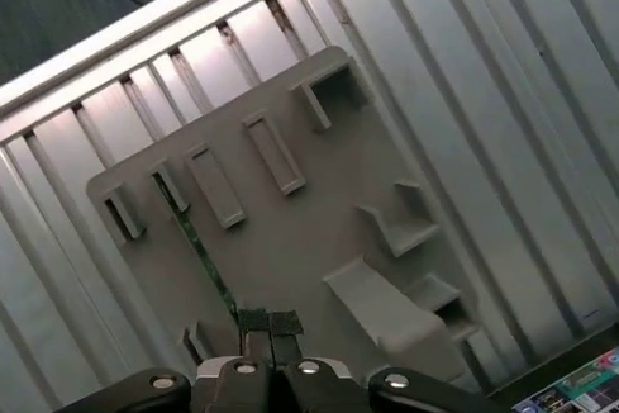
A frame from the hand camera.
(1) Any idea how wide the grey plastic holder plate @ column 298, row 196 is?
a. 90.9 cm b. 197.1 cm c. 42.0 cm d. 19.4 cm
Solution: d. 19.4 cm
